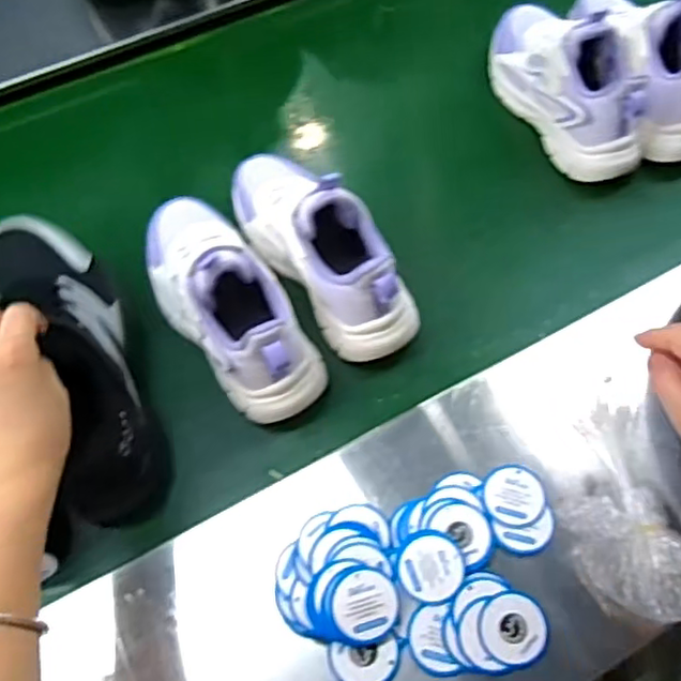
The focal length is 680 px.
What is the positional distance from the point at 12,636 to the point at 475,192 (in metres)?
0.56

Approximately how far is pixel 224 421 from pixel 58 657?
0.22 metres

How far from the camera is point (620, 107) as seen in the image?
61.5 cm

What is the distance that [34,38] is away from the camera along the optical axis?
7.460 ft

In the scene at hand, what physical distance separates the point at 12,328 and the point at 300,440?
0.793 ft

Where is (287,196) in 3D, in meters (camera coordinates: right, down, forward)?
(-0.045, -0.127, 0.618)

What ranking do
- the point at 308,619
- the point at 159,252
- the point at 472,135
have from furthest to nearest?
the point at 472,135 > the point at 159,252 > the point at 308,619

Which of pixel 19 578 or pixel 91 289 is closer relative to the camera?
pixel 19 578

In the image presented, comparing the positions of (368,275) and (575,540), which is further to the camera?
(368,275)

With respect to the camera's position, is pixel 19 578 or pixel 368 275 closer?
pixel 19 578

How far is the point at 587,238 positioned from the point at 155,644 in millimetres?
544

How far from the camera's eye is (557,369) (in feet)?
1.83

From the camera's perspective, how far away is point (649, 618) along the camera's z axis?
0.44 m

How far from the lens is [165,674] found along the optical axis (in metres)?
0.55

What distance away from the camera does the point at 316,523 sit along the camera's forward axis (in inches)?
19.28

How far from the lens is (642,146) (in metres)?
0.67

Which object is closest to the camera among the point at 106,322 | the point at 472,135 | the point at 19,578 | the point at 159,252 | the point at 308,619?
the point at 19,578

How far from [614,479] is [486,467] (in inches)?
3.75

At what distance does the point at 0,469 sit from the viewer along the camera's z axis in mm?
403

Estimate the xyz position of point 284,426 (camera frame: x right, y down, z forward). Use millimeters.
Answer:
(-47, 76, 596)

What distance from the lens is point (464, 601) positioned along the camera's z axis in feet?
1.51

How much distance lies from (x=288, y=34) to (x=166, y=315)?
40.4cm

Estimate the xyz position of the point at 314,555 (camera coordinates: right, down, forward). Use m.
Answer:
(-0.017, 0.152, 0.476)
